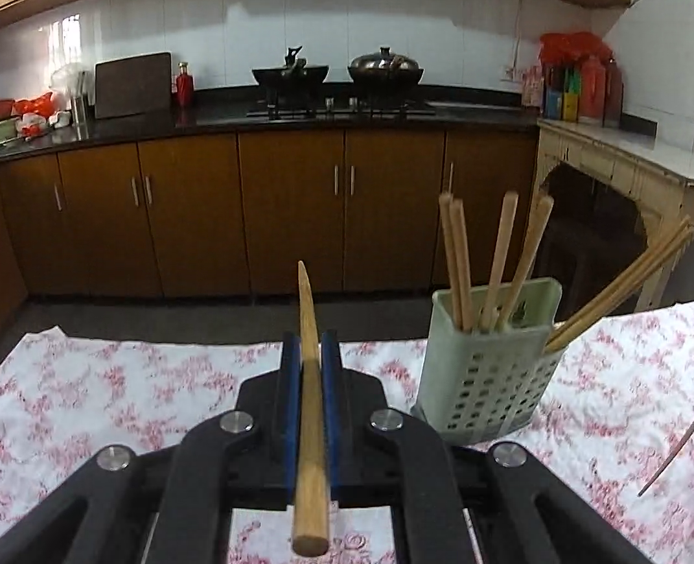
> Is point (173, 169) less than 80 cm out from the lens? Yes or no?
no
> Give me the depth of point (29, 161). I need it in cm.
117.9 cm
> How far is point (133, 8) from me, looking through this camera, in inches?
55.0 in
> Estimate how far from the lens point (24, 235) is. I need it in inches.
52.5 in
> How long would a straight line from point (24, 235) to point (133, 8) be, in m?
1.225 m
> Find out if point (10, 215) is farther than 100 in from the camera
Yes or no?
no
